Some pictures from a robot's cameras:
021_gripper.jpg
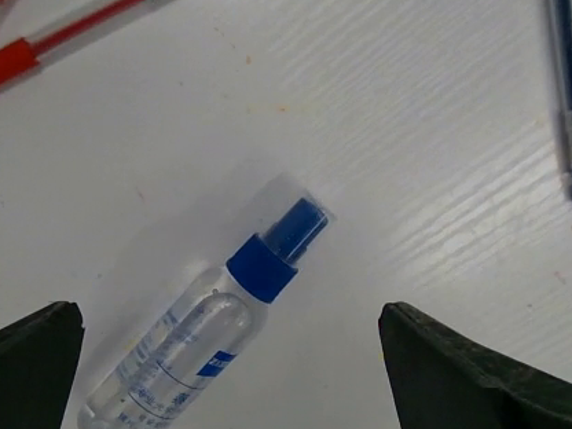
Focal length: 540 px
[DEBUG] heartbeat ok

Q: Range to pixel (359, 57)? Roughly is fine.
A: 20 cm.
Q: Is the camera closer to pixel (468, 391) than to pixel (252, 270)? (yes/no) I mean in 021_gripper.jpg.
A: Yes.
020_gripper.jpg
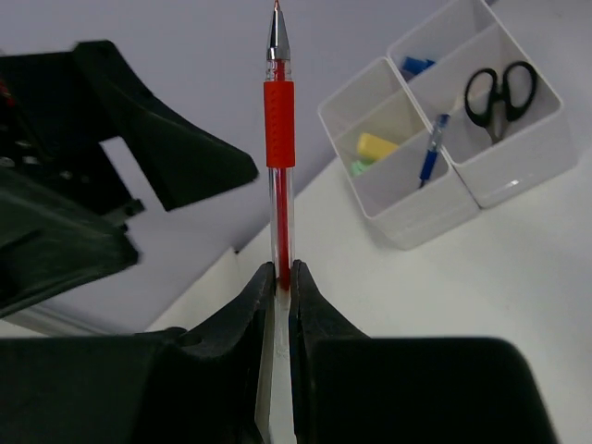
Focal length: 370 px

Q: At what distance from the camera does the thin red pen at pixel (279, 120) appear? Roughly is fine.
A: 13 cm.
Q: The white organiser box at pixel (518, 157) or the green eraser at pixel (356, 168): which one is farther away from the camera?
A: The green eraser.
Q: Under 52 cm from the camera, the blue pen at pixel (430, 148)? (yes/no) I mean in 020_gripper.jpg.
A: Yes.
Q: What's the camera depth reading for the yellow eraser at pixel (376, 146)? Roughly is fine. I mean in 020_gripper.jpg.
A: 37 cm.
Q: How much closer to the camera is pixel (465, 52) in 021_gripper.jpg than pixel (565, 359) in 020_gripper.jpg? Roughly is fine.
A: 5 cm.
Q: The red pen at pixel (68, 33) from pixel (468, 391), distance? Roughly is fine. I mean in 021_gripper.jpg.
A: 18 cm.
